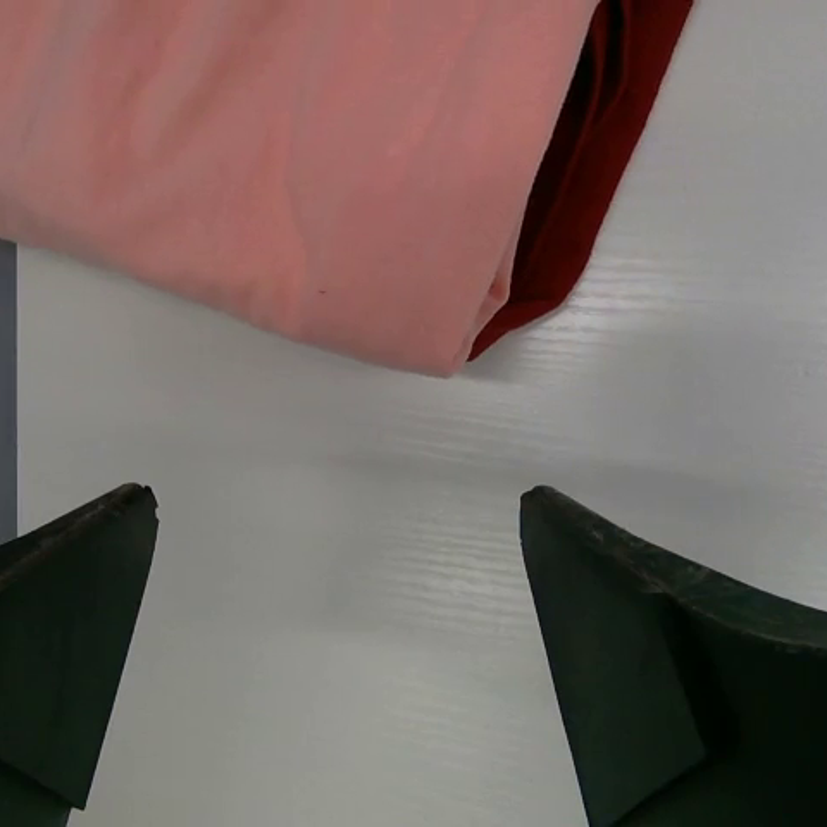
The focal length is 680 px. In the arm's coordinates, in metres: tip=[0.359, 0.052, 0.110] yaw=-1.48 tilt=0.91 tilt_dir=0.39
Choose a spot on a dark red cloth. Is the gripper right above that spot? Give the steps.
Dark red cloth: at (633, 33)
Spot straight below the gripper: (440, 461)
Gap right in the image ≈ 0.064 m
Gap up in the image ≈ 0.126 m
Image right, in the arm's axes = (cos(yaw), sin(yaw)) = (cos(-1.48), sin(-1.48)) = (0.091, -0.996)
Image up, in the arm's axes = (-sin(yaw), cos(yaw)) = (0.996, 0.091)
Move = gap right × image right + gap up × image up = 0.064 × (0.091, -0.996) + 0.126 × (0.996, 0.091) = (0.131, -0.052) m
New position = tip + move = (0.359, 0.052) + (0.131, -0.052) = (0.490, 0.000) m
Distance to move = √(0.131² + (-0.052)²) = 0.141 m
Lined up (within 0.02 m)? 0.141 ≥ 0.02, so no
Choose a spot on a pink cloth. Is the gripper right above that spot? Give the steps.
Pink cloth: at (314, 167)
Spot straight below the gripper: (440, 461)
Gap right in the image ≈ -0.019 m
Gap up in the image ≈ 0.085 m
Image right, in the arm's axes = (cos(yaw), sin(yaw)) = (cos(-1.48), sin(-1.48)) = (0.091, -0.996)
Image up, in the arm's axes = (-sin(yaw), cos(yaw)) = (0.996, 0.091)
Move = gap right × image right + gap up × image up = -0.019 × (0.091, -0.996) + 0.085 × (0.996, 0.091) = (0.083, 0.027) m
New position = tip + move = (0.359, 0.052) + (0.083, 0.027) = (0.442, 0.079) m
Distance to move = √(0.083² + 0.027²) = 0.087 m
Lined up (within 0.02 m)? 0.087 ≥ 0.02, so no
